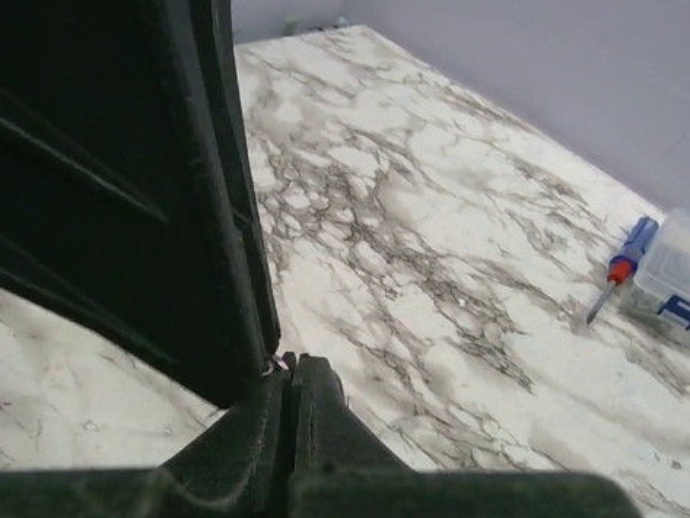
From the viewpoint of this photo, point 509,277 is 20 inches away.
The actual distance between point 509,277 and point 83,439 is close to 14 inches.
Looking through the camera, point 83,439 is about 13 inches away.
The distance between the lens and point 639,458 is 15 inches.
distance from point 239,366 to point 639,458 is roughly 15 inches
Point 239,366 is at a depth of 4 inches.
Point 34,266 appears at a camera distance of 4 inches.
